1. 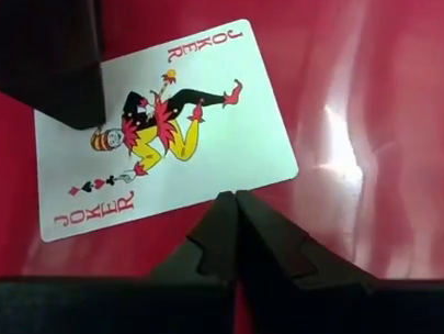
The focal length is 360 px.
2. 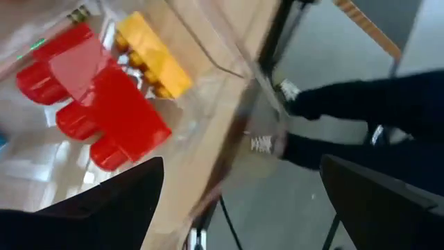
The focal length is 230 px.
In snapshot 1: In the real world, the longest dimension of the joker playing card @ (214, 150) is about 86 mm.
